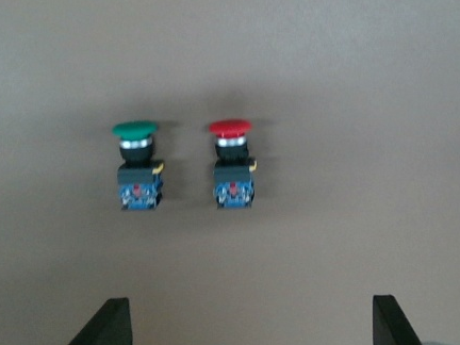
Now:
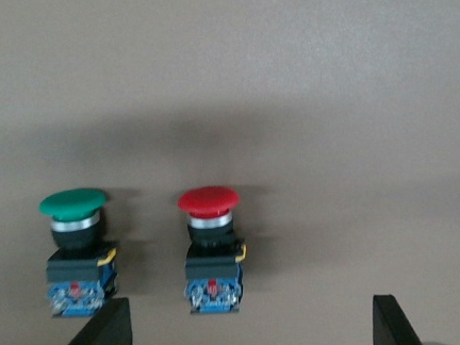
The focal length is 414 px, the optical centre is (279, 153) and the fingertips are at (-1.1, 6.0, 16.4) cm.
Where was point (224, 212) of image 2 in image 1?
[241, 134]
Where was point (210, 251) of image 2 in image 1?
[231, 163]
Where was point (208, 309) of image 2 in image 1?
[229, 205]
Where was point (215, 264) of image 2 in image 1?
[235, 171]
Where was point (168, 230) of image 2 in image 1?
[200, 151]
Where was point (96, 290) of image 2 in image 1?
[151, 190]
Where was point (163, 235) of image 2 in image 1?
[196, 155]
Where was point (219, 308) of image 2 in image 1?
[238, 204]
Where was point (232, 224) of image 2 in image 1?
[247, 145]
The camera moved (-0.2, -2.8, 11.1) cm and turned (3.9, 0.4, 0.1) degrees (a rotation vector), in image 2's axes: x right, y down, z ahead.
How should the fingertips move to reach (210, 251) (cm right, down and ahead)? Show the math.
In image 1: (231, 163)
Lens distortion: small
Without the rotation = (231, 163) rotated by (-3.9, -0.4, -0.1) degrees = (228, 191)
Parallax in y = 191 - 251 = -60 px
Pixels from centre = 191 - 153 = 38 px
Depth = (focal length * move down - pixels from centre * move ahead) / parallax = (414 * (-2.8) - 38 * 11.1) / (-60) = (-1159.2 - 421.8) / (-60) = -1581 / (-60) = 26.4 cm
Right of the camera = (x - centre x) * depth / focal length = (210 - 279) * 26.4 / 414 = -4.4 cm
Down from the camera = (y - centre y) * depth / focal length = (251 - 153) * 26.4 / 414 = 6.2 cm
Offset = (right, down, depth) - fingertips = (-4.4, 6.2, 26.4) - (-1.1, 6.0, 16.4) = (-3.3, 0.2, 10.0) cm
Would closing now pinch that exact spot? no
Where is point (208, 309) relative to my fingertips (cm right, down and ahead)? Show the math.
In image 1: (229, 205)
Lens distortion: small
Without the rotation = (229, 205) rotated by (-3.9, -0.4, -0.1) degrees = (226, 234)
Parallax in y = 234 - 309 = -75 px
Pixels from centre = 234 - 153 = 81 px
Depth = (focal length * move down - pixels from centre * move ahead) / parallax = (414 * (-2.8) - 81 * 11.1) / (-75) = (-1159.2 - 899.1) / (-75) = -2058.3 / (-75) = 27.4 cm
Right of the camera = (x - centre x) * depth / focal length = (208 - 279) * 27.4 / 414 = -4.7 cm
Down from the camera = (y - centre y) * depth / focal length = (309 - 153) * 27.4 / 414 = 10.3 cm
Offset = (right, down, depth) - fingertips = (-4.7, 10.3, 27.4) - (-1.1, 6.0, 16.4) = (-3.6, 4.3, 11.0) cm
Would closing now pinch that exact spot? no
